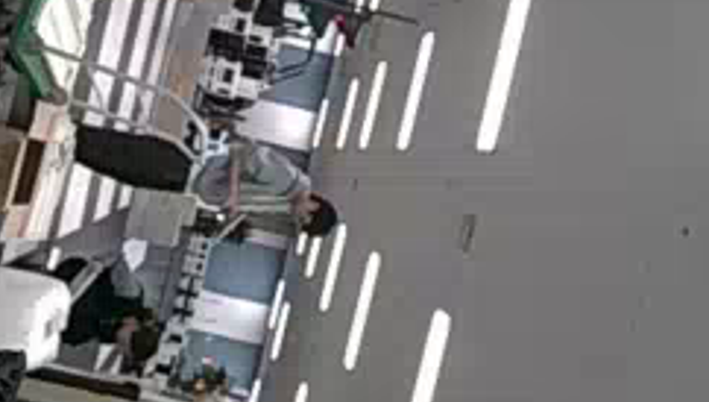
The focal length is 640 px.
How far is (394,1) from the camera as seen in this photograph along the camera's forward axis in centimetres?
912.7

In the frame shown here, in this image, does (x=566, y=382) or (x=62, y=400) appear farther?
(x=566, y=382)

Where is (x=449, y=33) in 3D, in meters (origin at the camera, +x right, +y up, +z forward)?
(0.903, 1.629, 6.272)

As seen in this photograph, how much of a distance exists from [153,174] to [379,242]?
3883mm

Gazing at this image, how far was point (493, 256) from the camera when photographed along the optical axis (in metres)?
4.084

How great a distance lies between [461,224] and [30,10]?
3.366m

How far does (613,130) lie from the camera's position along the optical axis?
312.9cm

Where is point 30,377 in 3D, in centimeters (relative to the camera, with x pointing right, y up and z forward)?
(-142.4, -78.1, 266.8)

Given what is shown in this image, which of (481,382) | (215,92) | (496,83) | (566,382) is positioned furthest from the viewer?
(215,92)

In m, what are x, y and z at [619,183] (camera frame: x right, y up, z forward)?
(1.148, 0.083, 2.975)

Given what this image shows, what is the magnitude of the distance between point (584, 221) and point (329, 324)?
5462 mm

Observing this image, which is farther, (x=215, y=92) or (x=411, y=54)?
(x=215, y=92)

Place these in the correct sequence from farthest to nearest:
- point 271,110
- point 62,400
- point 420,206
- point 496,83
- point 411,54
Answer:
point 271,110, point 411,54, point 420,206, point 496,83, point 62,400

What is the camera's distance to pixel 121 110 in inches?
197.17

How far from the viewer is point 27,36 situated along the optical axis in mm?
2169

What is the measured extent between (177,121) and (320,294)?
356.3cm

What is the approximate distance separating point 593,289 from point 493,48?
8.306ft

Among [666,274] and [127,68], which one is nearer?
[666,274]

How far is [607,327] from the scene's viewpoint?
2809 millimetres

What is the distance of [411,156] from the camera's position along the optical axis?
6528mm

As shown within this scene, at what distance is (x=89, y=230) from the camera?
16.153 feet

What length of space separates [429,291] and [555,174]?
1.776 m

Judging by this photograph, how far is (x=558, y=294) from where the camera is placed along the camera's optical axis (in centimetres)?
325.7
